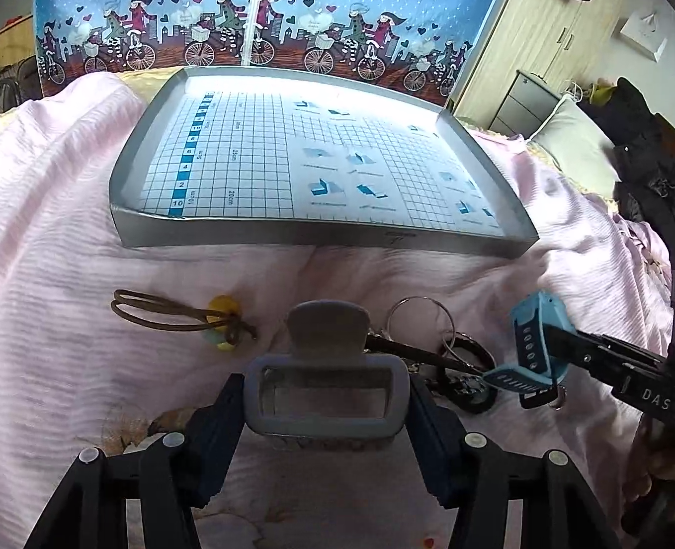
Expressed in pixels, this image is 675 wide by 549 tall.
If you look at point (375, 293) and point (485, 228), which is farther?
point (485, 228)

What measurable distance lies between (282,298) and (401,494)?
12.1 centimetres

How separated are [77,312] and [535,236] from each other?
14.20 inches

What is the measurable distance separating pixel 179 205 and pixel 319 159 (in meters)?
0.127

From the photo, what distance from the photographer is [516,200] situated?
0.280 metres

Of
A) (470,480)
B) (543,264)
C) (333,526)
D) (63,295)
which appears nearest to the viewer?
(470,480)

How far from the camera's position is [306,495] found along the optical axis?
10.1cm

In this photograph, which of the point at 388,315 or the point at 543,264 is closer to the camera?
the point at 388,315

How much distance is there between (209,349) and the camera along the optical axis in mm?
140

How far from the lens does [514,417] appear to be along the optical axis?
15.2cm

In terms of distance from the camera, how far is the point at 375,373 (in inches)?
4.36

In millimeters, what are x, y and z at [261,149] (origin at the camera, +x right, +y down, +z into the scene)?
(-64, -108, 241)

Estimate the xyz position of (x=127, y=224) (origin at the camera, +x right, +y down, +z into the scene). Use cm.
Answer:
(-11.9, -3.1, 14.3)

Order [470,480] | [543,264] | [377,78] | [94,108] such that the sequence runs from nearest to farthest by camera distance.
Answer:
[470,480], [94,108], [543,264], [377,78]

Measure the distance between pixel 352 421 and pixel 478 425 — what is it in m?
0.097

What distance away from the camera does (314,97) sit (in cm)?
32.6

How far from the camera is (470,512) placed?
4.6cm

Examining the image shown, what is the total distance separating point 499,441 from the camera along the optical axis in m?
0.136

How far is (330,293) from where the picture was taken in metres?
0.184

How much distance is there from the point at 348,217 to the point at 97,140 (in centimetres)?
21.8

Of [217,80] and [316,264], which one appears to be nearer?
[316,264]

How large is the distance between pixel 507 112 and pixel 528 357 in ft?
4.366

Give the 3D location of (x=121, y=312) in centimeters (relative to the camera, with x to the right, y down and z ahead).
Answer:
(-11.3, 1.7, 13.1)
